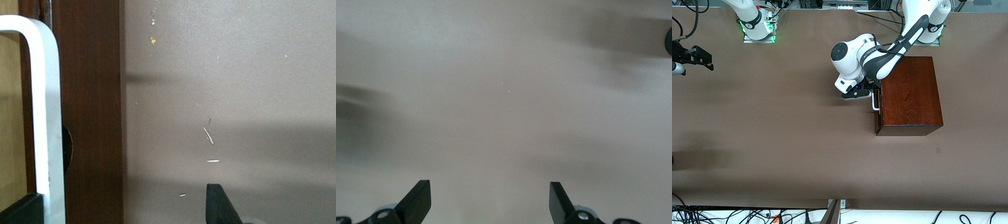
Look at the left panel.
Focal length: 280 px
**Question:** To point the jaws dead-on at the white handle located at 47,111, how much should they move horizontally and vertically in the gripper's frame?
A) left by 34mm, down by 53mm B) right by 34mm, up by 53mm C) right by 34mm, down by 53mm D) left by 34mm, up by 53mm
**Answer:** D) left by 34mm, up by 53mm

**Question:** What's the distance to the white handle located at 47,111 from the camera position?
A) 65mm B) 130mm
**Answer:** B) 130mm

